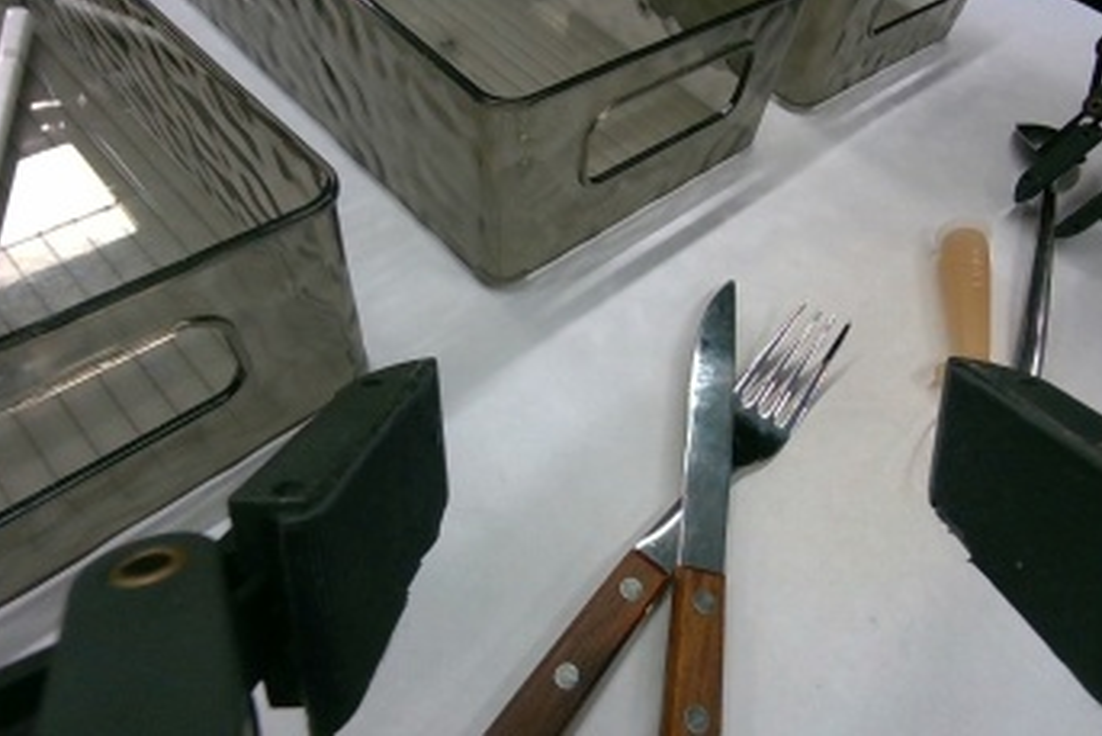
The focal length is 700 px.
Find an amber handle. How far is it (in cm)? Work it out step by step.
Position in the image: (547, 699)
Edge pixels: (561, 640), (601, 672)
Apparent size = sqrt((601 - 561)^2 + (672 - 640)^2) = 51 px
Physical size ≈ 1.2 cm
Distance from the camera = focal length * physical size / apparent size = 700 * 1.2 / 51 = 16.5 cm
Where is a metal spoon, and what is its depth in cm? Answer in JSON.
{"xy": [1029, 348], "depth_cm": 26.7}
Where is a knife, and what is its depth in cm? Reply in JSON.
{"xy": [705, 538], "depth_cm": 19.5}
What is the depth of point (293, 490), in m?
0.067
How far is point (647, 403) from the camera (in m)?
0.227
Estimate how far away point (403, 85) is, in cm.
20.9
